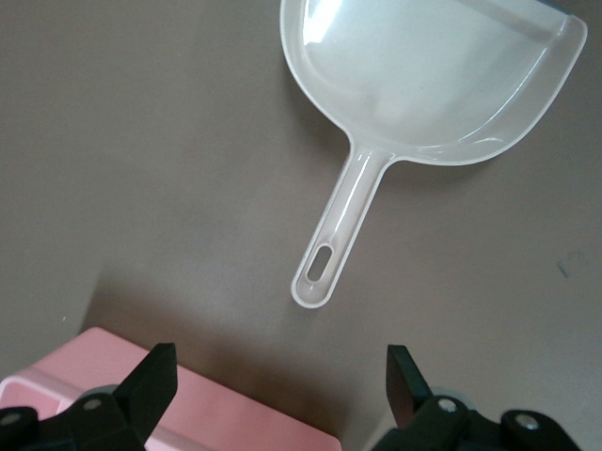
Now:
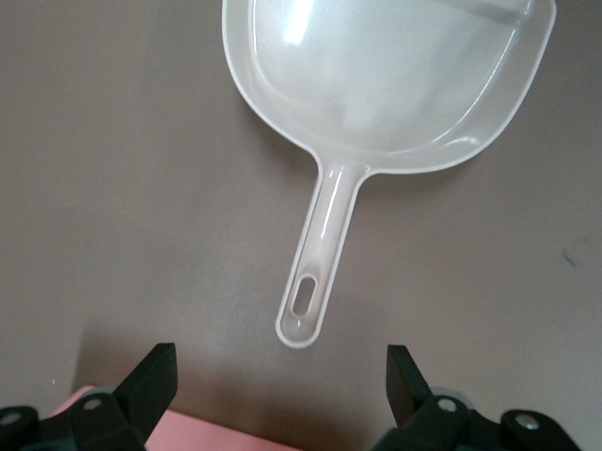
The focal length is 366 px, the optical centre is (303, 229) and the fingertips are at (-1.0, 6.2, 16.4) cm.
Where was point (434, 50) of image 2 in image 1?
[468, 56]
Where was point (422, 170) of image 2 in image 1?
[445, 164]
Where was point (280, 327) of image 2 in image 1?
[295, 287]
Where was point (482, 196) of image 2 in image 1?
[492, 199]
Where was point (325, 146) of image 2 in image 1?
[357, 130]
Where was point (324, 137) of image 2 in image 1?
[356, 122]
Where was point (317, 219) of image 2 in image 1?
[342, 196]
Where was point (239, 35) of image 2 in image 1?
[292, 15]
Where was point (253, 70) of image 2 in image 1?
[299, 50]
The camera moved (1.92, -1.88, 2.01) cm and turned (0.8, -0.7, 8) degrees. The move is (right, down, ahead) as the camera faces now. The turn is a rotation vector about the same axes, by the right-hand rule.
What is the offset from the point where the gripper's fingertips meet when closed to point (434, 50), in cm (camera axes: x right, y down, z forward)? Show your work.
Same point in image 1: (468, 56)
Lens distortion: small, but the shift is too small to rely on once the turn is undone
Depth by eye ≈ 28.8 cm
Right of the camera ≈ 10.4 cm
Down from the camera ≈ -14.3 cm
From the fingertips = (right, down, depth) − fingertips = (10.4, -14.3, 28.8) − (-1.0, 6.2, 16.4) = (11.4, -20.5, 12.4) cm
Would the fingertips close on that exact spot? no
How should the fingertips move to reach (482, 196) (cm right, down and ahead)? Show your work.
Same point in image 1: (492, 199)
Lens distortion: small, but the shift is too small to rely on once the turn is undone
Depth by eye ≈ 31.4 cm
Right of the camera = (x − centre x) × depth ÷ focal length = (482 − 303) × 31.4 ÷ 366 = 15.4 cm
Down from the camera = (y − centre y) × depth ÷ focal length = (196 − 229) × 31.4 ÷ 366 = -2.8 cm
From the fingertips = (right, down, depth) − fingertips = (15.4, -2.8, 31.4) − (-1.0, 6.2, 16.4) = (16.4, -9.0, 15.0) cm
Would the fingertips close on that exact spot? no
